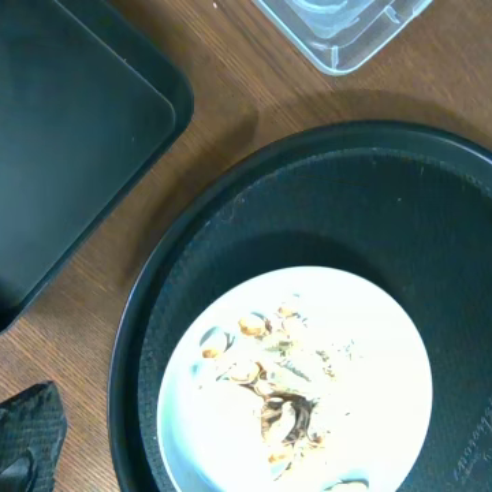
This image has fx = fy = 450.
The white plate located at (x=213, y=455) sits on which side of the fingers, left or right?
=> left
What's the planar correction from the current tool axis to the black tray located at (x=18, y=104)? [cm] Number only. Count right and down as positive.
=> (-15.6, -3.3)
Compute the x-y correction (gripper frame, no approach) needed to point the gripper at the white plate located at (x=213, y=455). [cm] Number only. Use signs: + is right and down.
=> (-4.6, 18.4)
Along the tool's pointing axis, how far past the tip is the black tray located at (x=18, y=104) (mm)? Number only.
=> 199
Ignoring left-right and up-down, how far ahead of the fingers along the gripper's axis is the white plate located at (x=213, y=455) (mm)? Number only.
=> 134
